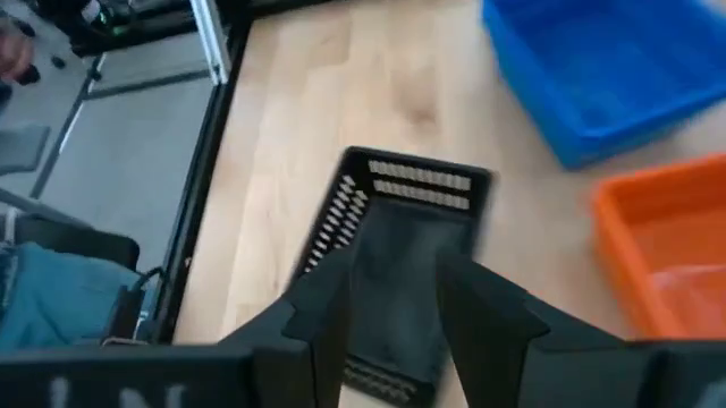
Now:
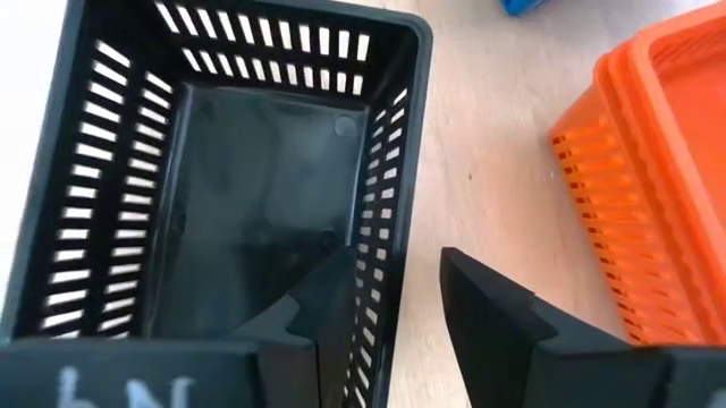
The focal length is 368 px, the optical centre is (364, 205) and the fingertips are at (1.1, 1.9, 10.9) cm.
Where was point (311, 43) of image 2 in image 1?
[441, 180]
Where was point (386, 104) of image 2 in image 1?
[477, 214]
